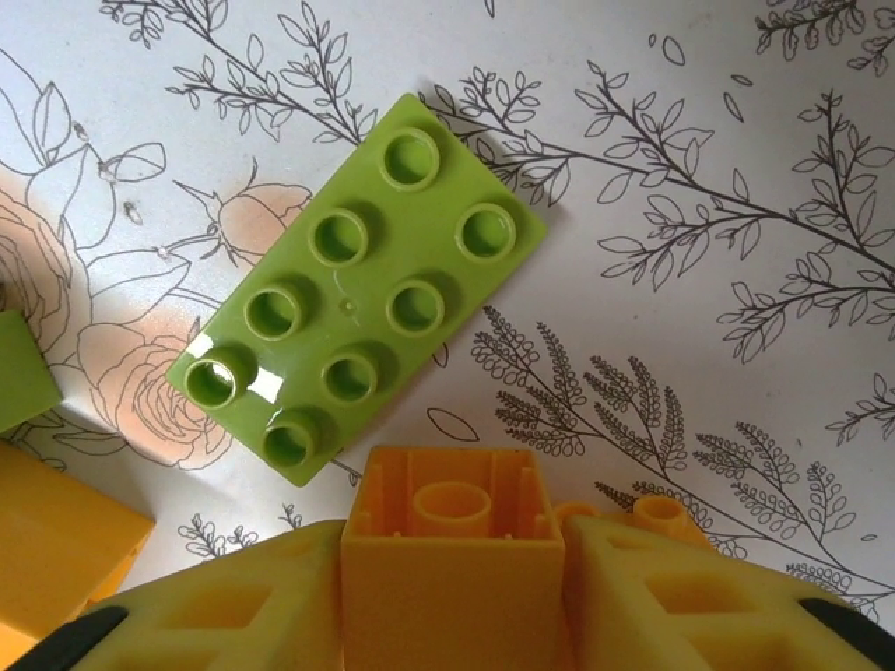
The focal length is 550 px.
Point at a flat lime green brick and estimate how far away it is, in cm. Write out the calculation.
Pixel: (355, 343)
Edges: (226, 430), (480, 160)
Size in pixels = √((480 - 226)² + (430 - 160)²) = 371 px
True size ≈ 6.1 cm
Depth = focal length × true size / size in pixels = 550 × 6.1 / 371 = 9.0 cm
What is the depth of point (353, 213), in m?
0.08
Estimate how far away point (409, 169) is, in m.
0.09
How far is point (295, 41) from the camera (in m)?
0.09
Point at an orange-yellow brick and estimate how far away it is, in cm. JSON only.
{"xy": [448, 524], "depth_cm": 7.6}
